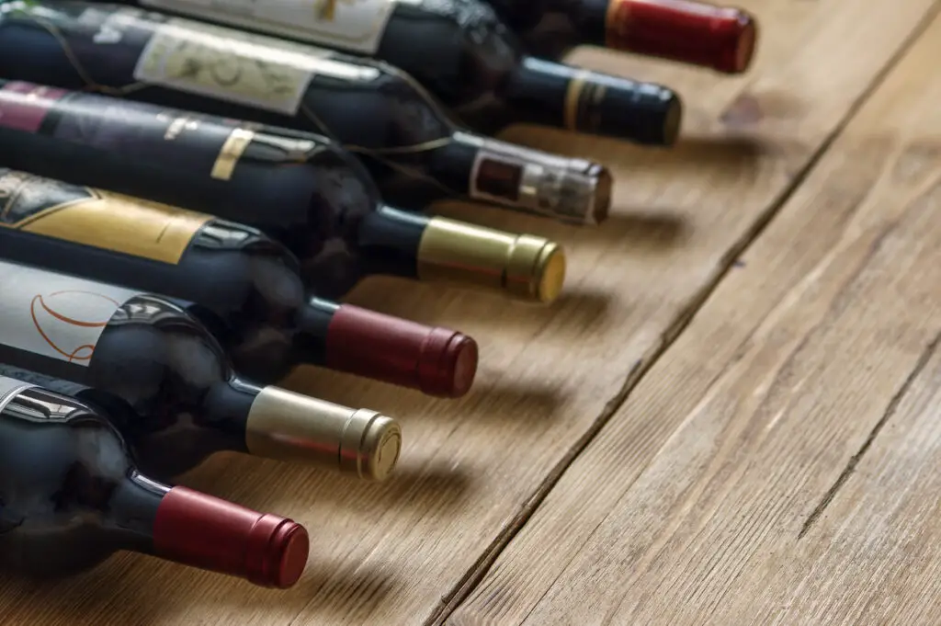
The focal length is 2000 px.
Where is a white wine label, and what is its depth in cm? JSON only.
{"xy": [230, 65], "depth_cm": 93.8}
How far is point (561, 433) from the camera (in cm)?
86.4
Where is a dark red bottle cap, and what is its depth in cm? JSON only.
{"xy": [229, 540], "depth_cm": 74.2}
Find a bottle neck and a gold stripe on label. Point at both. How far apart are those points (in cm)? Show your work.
Bottle neck: at (463, 256), depth ≈ 87.6 cm
Gold stripe on label: at (119, 226), depth ≈ 85.2 cm
Difference across the image ≈ 14.7 cm
Depth difference = 87.6 − 85.2 = 2.4 cm
Distance = √(difference across the image² + depth difference²) = √(14.7² + 2.4²) = 14.9 cm
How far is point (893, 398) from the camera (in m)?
0.874
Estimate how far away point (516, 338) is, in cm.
91.8
